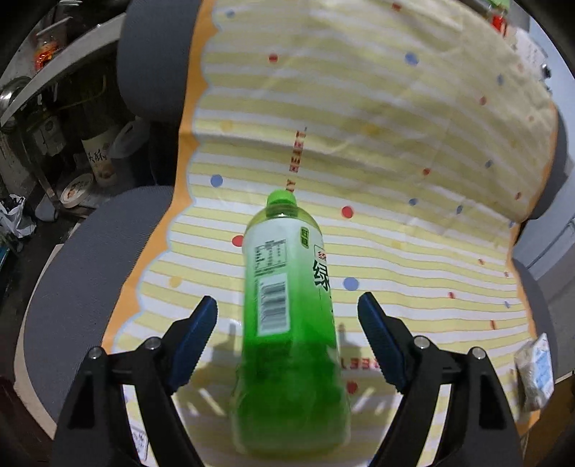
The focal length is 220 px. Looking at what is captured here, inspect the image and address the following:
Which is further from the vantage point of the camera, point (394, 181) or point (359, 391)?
point (394, 181)

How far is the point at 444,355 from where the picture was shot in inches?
2.50

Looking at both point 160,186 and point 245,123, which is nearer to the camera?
point 245,123

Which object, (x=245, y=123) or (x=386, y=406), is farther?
(x=245, y=123)

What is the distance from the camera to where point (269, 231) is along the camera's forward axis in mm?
152

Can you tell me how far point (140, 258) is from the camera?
0.189 m

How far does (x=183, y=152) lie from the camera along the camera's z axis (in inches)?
8.97

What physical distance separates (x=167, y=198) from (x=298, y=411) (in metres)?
0.268

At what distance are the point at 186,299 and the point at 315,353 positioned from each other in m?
0.124

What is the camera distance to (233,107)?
20.4 cm

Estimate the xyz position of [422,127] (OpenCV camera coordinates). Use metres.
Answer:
(0.144, -0.122, 0.180)

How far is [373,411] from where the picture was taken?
0.396 feet

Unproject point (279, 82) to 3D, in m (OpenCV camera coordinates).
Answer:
(-0.008, -0.164, 0.184)

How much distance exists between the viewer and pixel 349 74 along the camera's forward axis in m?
0.167

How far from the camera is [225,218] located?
24.2cm

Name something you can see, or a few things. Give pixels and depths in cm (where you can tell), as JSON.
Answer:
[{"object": "green plastic bottle", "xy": [288, 305]}, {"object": "grey office chair", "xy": [83, 269]}, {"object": "striped yellow cloth", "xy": [395, 144], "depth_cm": 20.1}]

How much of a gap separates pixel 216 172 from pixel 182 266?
115 millimetres

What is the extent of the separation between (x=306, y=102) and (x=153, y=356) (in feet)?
0.771
